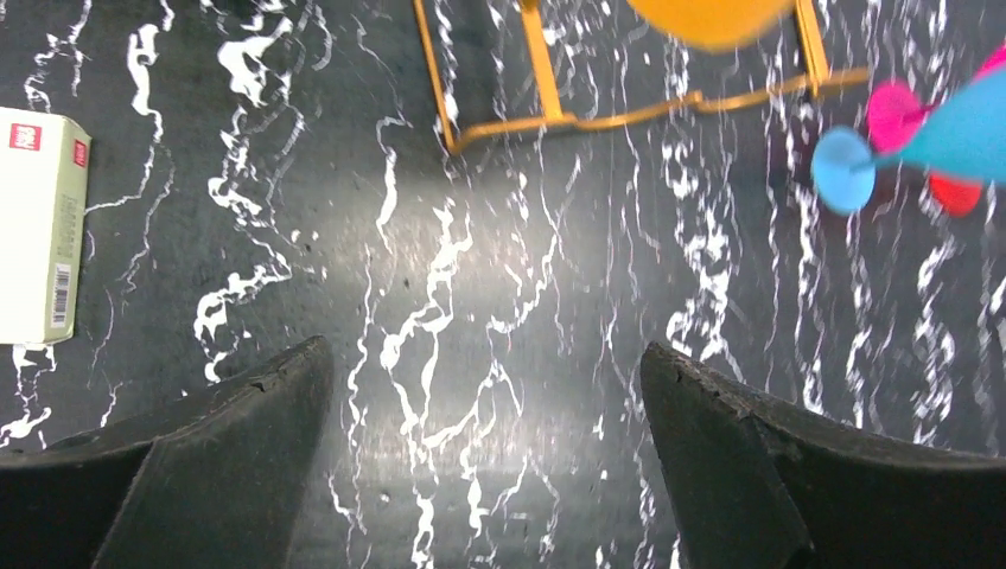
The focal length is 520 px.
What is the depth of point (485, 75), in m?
0.353
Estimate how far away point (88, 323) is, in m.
0.276
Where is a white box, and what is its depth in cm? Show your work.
Position in the image: (43, 141)
Opposite edges: (45, 114), (45, 343)
Apparent span = 343 - 114 = 229 px
True span ≈ 11.1 cm
Distance = focal length · true span / apparent span = 520 · 11.1 / 229 = 25.2 cm
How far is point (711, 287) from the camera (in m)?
0.405
